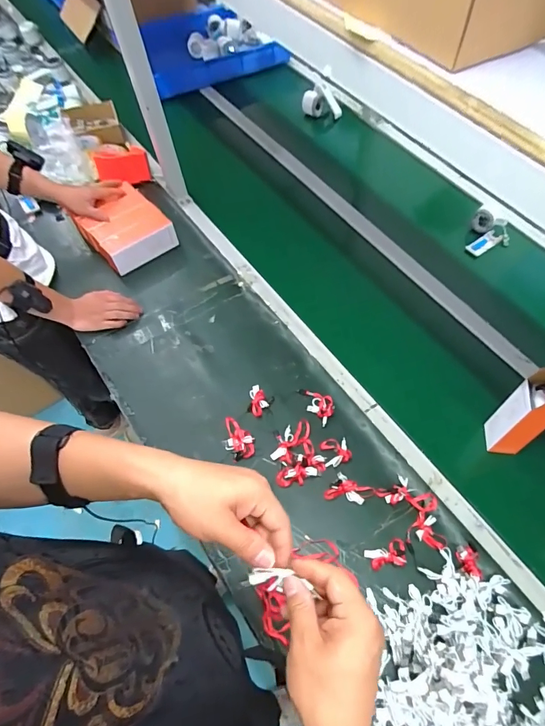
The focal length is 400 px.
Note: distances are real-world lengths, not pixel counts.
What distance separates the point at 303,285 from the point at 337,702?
1.217 meters

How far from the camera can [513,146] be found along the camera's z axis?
1.172 ft

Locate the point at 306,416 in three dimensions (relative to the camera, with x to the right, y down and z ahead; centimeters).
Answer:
(7.8, 12.5, 82.1)

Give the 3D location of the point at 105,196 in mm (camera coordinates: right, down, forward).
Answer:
(-417, -400, 1177)

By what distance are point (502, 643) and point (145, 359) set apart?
0.896 meters

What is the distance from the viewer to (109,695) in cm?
23.5

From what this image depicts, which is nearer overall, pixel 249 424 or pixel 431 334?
pixel 249 424

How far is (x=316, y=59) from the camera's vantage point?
540mm

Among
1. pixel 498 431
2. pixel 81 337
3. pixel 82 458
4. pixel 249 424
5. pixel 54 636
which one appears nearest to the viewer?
pixel 54 636

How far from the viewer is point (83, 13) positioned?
6.028 ft

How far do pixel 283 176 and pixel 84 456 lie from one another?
126.3 cm

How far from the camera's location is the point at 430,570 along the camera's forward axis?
0.606 metres

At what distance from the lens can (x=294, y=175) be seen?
1361 mm

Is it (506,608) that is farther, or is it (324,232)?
(324,232)

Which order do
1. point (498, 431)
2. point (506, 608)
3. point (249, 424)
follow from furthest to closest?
point (249, 424) > point (498, 431) > point (506, 608)

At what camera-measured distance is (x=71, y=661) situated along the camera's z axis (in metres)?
0.226

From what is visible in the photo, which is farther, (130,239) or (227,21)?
(227,21)

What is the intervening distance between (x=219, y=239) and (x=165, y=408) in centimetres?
52.3

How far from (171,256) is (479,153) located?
2.918ft

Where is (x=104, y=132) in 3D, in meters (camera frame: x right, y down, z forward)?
(-0.497, -0.672, 1.444)

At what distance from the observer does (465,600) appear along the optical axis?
22.02 inches

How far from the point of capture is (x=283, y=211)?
4.605 ft

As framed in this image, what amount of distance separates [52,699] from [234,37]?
2068 mm
